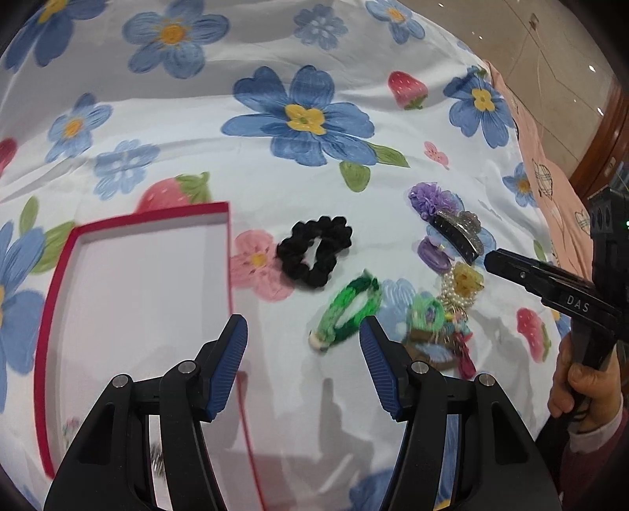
<question>With the gripper opened to 10 centimeters, will the black scrunchie at 335,235 fit between the fingers? True or false?</question>
<answer>True.</answer>
<question>So how far away from us is the black scrunchie at 335,235 in this picture? [centimetres] Reply in plain English.</question>
<answer>Looking through the camera, the black scrunchie at 335,235 is about 23.9 centimeters away.</answer>
<question>What's the straight distance from the flowered sheet at 291,112 over to the black scrunchie at 335,235? [centimetres] Reply in plain English.</question>
<answer>The actual distance between the flowered sheet at 291,112 and the black scrunchie at 335,235 is close to 28.1 centimeters.</answer>
